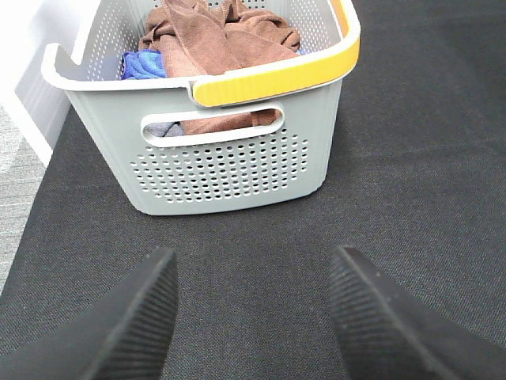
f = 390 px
1. Need to move the gripper toward the brown towel at <201, 39> — which way sideways should it go?
A: left B: right
A: left
2. Looking at the picture, is the blue cloth at <143, 65> to the right or to the left of the fingertips?
A: right B: left
B: left
